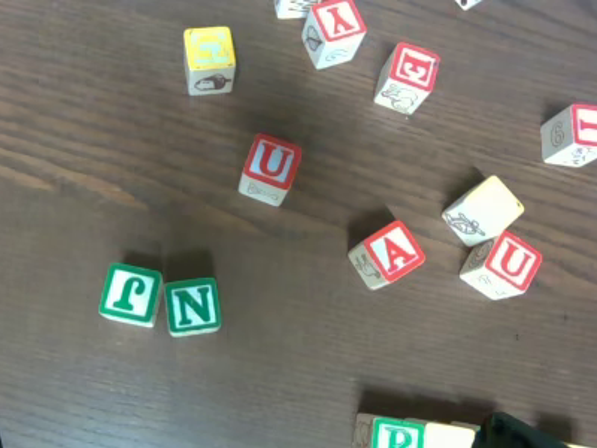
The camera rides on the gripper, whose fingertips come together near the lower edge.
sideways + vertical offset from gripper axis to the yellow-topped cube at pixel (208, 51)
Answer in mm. Left 15mm; up 61mm
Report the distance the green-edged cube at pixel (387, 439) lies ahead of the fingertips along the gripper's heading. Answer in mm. ~129mm
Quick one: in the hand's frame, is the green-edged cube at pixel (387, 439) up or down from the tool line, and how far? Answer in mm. Down 131mm
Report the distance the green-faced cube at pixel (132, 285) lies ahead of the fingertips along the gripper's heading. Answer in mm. ~170mm
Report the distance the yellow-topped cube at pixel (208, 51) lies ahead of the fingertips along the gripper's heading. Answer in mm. ~265mm
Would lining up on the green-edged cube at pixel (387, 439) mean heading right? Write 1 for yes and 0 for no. 1
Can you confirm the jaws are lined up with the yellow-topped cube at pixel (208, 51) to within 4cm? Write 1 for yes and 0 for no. 0
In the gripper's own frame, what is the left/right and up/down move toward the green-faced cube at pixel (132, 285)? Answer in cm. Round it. Left 6cm; down 6cm
